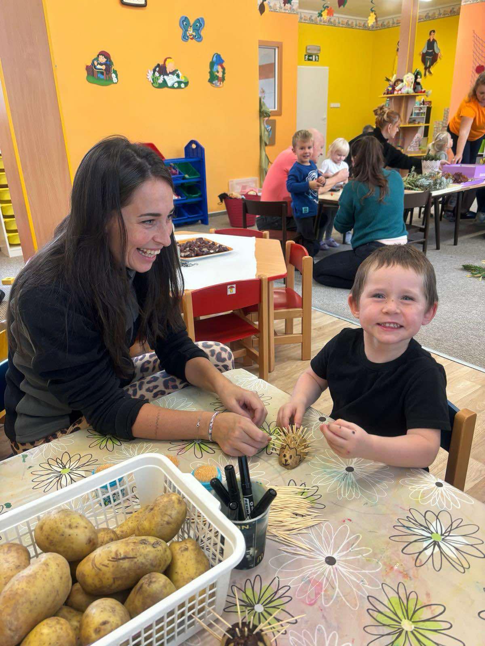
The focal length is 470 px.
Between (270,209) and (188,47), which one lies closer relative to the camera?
(270,209)

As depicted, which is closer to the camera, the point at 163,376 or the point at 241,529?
the point at 241,529

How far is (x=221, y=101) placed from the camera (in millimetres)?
6359

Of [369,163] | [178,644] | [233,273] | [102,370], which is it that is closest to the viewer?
[178,644]

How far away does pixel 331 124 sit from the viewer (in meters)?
10.5

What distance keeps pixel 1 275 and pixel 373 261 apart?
441 cm

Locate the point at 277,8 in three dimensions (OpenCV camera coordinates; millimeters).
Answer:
(559, -5095, 7621)

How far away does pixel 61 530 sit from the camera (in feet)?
1.94

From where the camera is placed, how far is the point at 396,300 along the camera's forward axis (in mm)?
1104

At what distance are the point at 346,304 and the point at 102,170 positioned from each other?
2855 millimetres

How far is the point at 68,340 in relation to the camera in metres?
1.06

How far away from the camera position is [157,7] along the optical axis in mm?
5422

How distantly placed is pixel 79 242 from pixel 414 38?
23.7 ft

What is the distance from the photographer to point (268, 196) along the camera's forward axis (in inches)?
188

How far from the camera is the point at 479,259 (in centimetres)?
471

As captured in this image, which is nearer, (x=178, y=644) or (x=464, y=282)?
(x=178, y=644)

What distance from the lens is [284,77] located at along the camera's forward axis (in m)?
7.96

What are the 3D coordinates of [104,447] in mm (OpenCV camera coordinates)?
(-302, 272, 1027)

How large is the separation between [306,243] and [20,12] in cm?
289

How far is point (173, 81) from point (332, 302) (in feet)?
12.6

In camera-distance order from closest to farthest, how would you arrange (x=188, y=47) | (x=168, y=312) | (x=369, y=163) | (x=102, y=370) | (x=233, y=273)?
(x=102, y=370) < (x=168, y=312) < (x=233, y=273) < (x=369, y=163) < (x=188, y=47)

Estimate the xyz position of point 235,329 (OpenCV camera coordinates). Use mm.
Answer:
(-36, 34, 2555)

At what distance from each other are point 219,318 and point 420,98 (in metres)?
6.85
